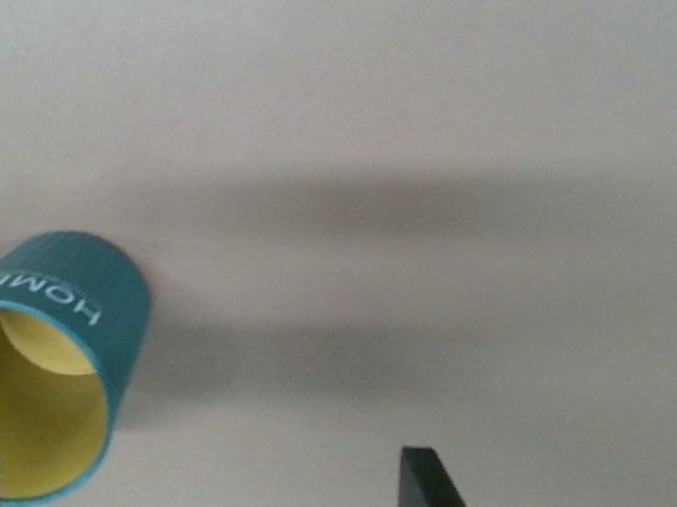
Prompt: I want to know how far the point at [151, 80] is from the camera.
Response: About 290 millimeters

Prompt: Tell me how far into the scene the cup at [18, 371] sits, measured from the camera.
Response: About 311 millimeters

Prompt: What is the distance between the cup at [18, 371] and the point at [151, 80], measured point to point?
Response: About 151 millimeters

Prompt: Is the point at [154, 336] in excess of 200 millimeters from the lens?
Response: Yes

